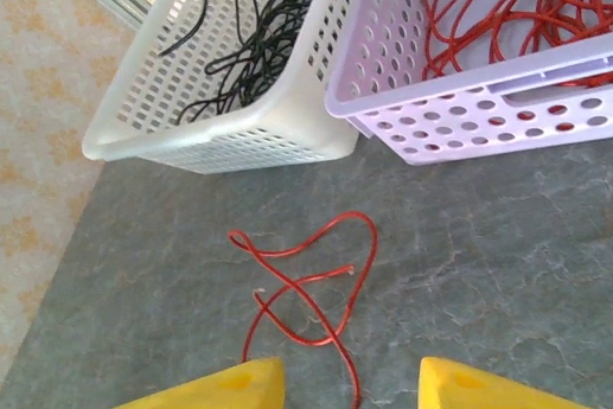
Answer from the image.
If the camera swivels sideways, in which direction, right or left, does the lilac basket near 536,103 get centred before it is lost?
Right.

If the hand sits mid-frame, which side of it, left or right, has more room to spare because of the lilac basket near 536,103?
Left.

